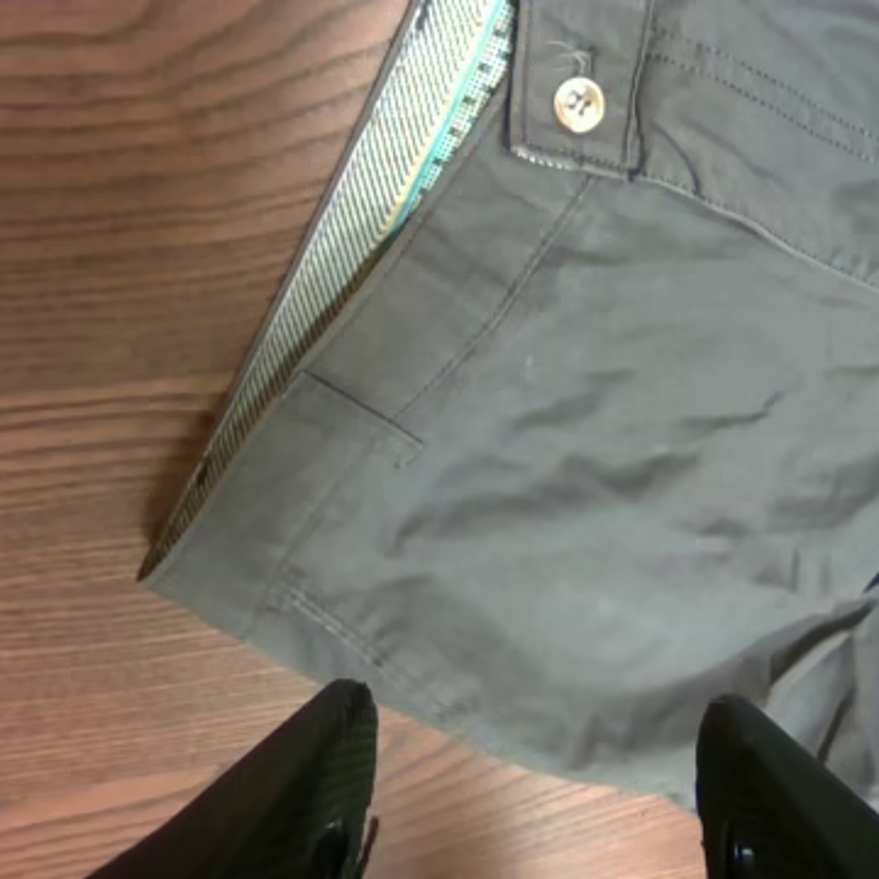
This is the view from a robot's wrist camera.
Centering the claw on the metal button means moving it 12 millimeters right and 61 millimeters up.
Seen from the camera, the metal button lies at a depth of 234 millimeters.
